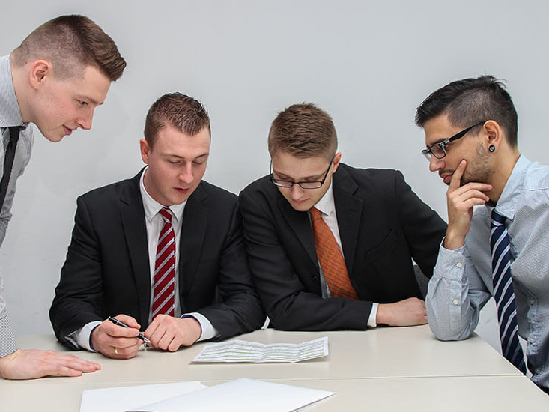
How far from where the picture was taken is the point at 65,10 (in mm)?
2980

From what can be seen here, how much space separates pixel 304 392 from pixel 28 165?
2228 millimetres

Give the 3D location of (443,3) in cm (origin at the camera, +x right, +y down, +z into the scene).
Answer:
(83, -100, 296)

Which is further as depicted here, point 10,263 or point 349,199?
point 10,263

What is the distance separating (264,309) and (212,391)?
88 cm

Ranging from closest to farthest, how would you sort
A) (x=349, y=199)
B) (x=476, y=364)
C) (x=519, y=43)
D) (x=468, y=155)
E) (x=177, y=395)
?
(x=177, y=395), (x=476, y=364), (x=468, y=155), (x=349, y=199), (x=519, y=43)

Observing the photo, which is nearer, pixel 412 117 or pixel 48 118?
pixel 48 118

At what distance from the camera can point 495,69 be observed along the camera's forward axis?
9.76 ft

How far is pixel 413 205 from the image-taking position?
222 cm

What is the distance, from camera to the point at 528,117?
3007 millimetres

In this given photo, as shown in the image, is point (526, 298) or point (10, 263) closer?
point (526, 298)

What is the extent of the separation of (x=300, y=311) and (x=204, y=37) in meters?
1.58

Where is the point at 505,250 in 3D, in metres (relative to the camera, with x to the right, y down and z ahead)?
(0.65, 0.13, 1.71)

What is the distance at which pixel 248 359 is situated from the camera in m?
1.61

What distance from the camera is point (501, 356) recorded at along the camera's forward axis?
160cm

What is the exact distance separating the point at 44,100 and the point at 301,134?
0.84 meters

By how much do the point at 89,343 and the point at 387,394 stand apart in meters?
0.95

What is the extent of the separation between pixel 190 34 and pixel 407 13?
1082 millimetres

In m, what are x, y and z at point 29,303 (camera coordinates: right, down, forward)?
(-1.27, 0.50, 3.02)

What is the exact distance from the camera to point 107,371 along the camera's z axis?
1.56 metres

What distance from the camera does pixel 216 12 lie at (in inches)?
116

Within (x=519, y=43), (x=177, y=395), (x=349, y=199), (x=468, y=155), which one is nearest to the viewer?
(x=177, y=395)

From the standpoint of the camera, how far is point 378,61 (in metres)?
2.98
